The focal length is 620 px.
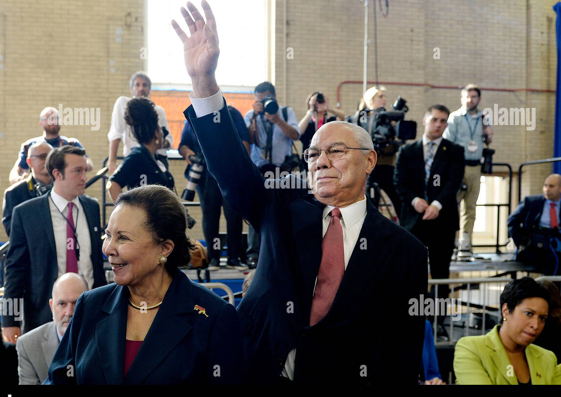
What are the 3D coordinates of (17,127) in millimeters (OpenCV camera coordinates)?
(-3531, -950, 8373)

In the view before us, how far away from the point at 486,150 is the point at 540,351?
4175 millimetres

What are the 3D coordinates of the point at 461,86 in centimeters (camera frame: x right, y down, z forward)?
(295, -183, 1007)

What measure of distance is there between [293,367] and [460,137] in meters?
5.60

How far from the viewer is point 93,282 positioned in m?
3.60

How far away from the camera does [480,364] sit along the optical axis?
120 inches

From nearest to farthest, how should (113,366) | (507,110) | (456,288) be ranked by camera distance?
(113,366) < (456,288) < (507,110)

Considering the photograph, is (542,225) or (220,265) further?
(542,225)

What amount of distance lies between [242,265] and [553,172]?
712 centimetres

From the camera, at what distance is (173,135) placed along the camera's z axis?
8.92 m

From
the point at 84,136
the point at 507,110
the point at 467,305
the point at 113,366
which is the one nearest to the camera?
the point at 113,366

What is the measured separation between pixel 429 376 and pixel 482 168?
13.6 ft

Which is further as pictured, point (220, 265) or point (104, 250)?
point (220, 265)

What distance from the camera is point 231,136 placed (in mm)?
1909

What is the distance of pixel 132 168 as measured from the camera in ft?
12.7

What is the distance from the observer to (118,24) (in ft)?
28.5

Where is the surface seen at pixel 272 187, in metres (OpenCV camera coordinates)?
(-0.02, -0.04, 2.03)

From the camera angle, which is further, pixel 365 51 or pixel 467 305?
pixel 365 51

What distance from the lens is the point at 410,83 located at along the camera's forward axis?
9.63m

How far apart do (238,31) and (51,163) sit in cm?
614

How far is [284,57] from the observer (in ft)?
30.1

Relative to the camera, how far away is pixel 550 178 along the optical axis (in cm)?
667

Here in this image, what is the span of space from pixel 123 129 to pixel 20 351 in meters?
3.53
